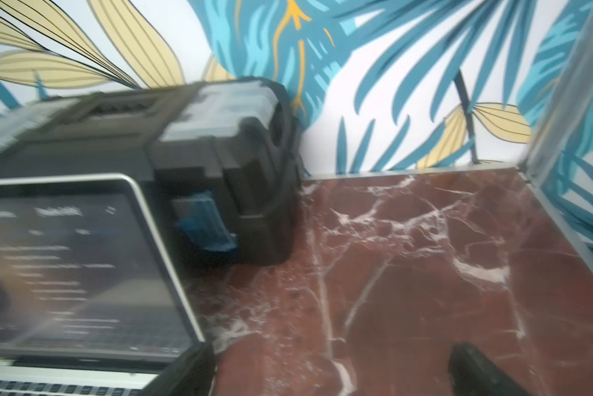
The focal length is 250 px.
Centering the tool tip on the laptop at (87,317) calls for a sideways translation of 24 cm left.
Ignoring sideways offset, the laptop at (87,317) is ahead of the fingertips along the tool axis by 11 cm.
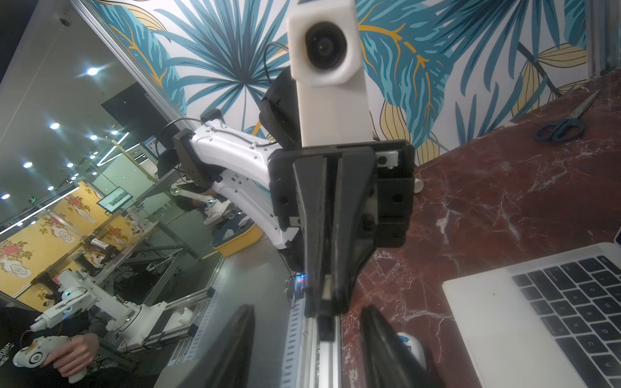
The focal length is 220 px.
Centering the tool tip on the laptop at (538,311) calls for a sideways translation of 30 cm right.
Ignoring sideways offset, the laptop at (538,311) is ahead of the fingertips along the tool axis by 13 cm.
